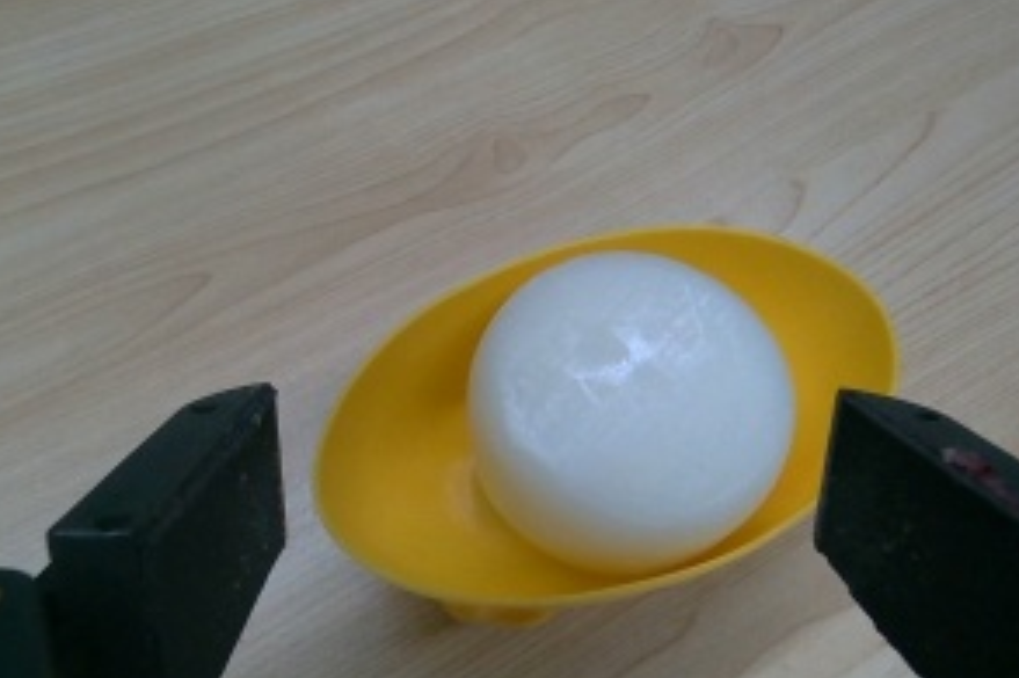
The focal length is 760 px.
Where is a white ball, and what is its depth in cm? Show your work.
Location: (631, 405)
Opposite edges: (513, 296), (740, 522)
Apparent size = √((740 - 513)² + (522 - 296)²) = 320 px
Real size ≈ 6.2 cm
Distance = focal length × real size / apparent size = 760 × 6.2 / 320 = 14.7 cm
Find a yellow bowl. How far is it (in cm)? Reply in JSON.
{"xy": [419, 471], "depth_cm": 17.1}
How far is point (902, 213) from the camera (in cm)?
24.8
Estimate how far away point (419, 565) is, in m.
0.15
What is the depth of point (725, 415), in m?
0.14
